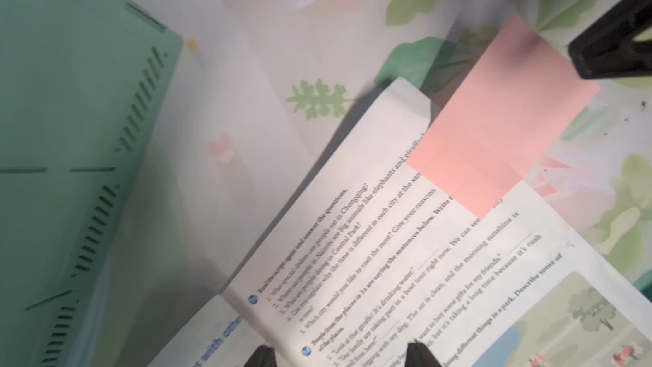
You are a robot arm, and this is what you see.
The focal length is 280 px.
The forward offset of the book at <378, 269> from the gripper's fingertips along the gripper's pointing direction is 6.1cm.
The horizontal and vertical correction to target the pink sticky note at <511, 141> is 8.8cm to the right and 3.8cm up.
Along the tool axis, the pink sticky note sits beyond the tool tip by 7.7cm.
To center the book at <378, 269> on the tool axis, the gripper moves 2.0cm to the right and 3.0cm down.
